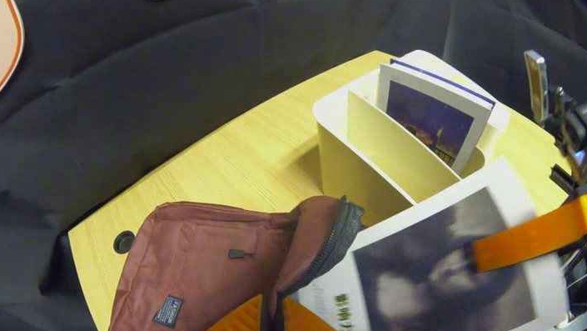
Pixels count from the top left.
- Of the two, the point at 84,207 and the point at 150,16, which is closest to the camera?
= point at 150,16
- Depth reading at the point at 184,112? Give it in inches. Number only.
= 20.1
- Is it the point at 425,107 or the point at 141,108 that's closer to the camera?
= point at 425,107
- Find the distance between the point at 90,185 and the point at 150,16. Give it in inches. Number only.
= 15.8
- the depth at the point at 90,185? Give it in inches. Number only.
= 17.4
